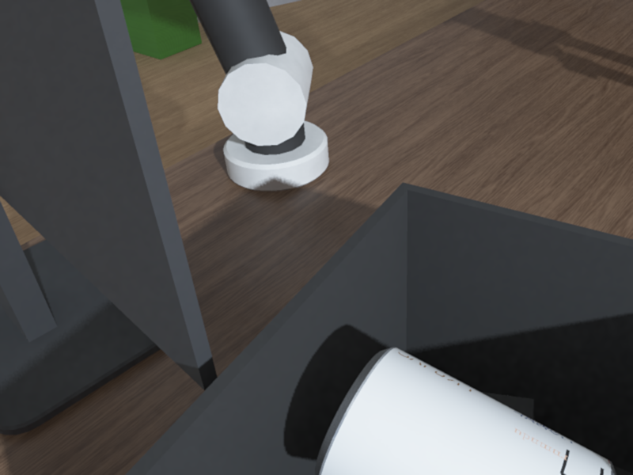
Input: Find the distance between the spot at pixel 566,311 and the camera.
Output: 34.9 cm.
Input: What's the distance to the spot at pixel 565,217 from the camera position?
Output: 61.6 cm.
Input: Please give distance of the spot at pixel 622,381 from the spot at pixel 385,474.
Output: 18.1 cm.
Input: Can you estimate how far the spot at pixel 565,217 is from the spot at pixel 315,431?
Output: 39.0 cm.
